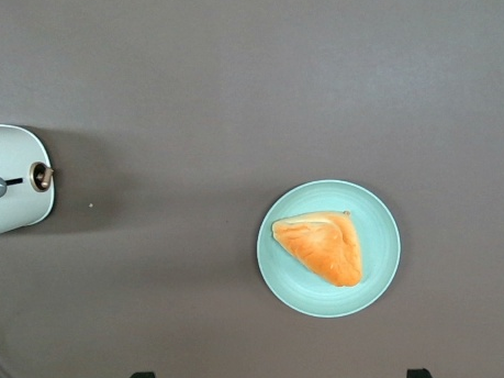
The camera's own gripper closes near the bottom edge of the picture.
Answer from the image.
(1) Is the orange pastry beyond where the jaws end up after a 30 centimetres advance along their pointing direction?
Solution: Yes
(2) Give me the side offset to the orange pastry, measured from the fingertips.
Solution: 1.9 centimetres right, more or less.
